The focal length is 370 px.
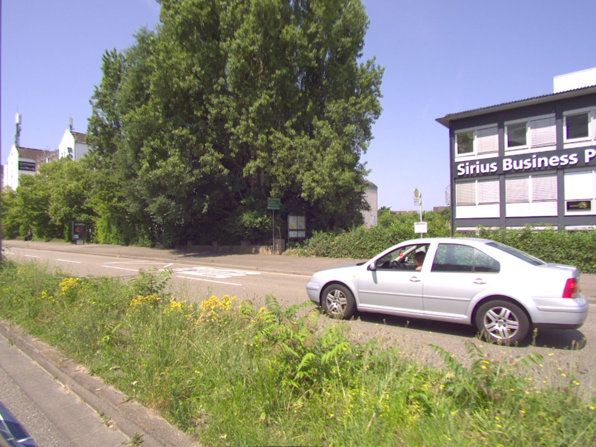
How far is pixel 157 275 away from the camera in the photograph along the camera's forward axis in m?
13.1

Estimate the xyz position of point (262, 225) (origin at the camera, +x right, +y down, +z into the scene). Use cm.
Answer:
(-211, 12, 2194)

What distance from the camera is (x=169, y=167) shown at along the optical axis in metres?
18.7

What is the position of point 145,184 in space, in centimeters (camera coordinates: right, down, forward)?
(-940, -233, 2261)

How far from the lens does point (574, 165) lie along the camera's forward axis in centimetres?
2327

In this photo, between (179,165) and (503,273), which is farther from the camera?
(179,165)

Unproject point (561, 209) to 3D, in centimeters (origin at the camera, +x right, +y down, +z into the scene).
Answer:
(1649, -83, 2377)

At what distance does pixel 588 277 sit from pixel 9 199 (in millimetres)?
71270

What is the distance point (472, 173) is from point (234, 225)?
682 inches

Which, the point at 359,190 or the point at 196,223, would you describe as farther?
the point at 196,223

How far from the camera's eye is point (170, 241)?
27265 millimetres

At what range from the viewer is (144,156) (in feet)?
63.2

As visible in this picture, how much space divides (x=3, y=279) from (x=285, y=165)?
13691 millimetres

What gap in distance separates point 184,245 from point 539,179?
2482 centimetres

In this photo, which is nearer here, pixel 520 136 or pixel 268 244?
pixel 268 244

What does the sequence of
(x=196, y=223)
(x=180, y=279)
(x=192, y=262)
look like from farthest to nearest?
(x=196, y=223) → (x=192, y=262) → (x=180, y=279)

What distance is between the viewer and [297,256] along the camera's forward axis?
65.9 feet

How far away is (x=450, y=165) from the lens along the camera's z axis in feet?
91.4

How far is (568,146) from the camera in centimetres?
2361

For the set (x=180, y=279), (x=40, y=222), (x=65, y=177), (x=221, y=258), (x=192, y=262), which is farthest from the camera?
(x=40, y=222)

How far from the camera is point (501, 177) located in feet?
84.6

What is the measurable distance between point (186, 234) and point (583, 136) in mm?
29011

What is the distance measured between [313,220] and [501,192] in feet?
43.2
